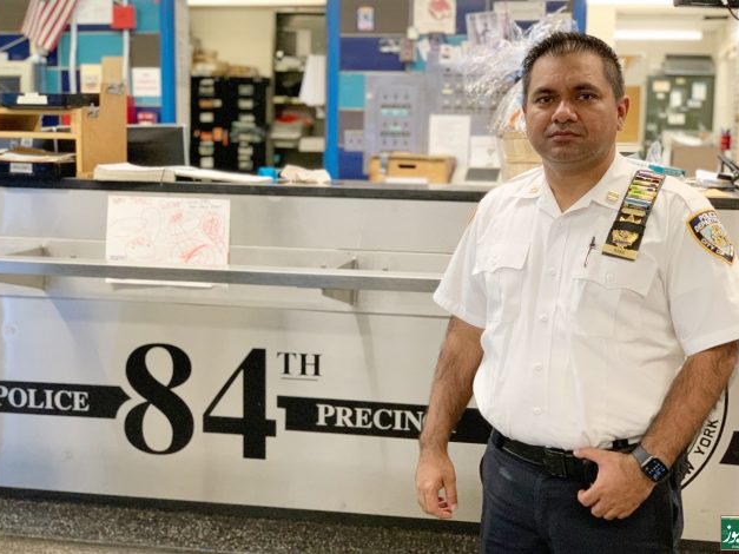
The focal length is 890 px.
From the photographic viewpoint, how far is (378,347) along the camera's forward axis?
2691 mm

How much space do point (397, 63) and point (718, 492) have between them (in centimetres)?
422

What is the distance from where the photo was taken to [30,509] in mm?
2947

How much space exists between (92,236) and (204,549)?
1028 millimetres

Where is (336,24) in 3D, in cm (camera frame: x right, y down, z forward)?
(-23, -175, 616)

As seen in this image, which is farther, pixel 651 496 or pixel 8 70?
pixel 8 70

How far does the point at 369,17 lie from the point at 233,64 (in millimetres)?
4248

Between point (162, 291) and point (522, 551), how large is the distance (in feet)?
5.11

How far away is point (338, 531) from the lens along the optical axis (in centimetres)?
280

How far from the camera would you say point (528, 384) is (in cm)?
156

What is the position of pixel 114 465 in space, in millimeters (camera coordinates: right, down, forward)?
(-823, 608, 2896)

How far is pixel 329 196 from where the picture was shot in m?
2.68

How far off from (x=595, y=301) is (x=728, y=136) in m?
6.90

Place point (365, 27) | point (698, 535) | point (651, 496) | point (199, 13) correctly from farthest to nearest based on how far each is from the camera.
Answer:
point (199, 13) > point (365, 27) > point (698, 535) > point (651, 496)

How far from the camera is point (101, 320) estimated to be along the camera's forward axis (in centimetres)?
283

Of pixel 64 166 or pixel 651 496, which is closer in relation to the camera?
pixel 651 496

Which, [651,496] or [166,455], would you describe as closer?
[651,496]

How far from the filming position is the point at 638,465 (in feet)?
4.79

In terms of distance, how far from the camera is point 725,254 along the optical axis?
1.48 m

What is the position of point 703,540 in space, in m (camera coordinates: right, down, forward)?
(0.99, 0.78, 2.63)

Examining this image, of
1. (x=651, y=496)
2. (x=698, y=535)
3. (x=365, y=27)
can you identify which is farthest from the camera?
(x=365, y=27)

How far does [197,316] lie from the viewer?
2.78m

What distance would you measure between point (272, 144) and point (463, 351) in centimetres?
820
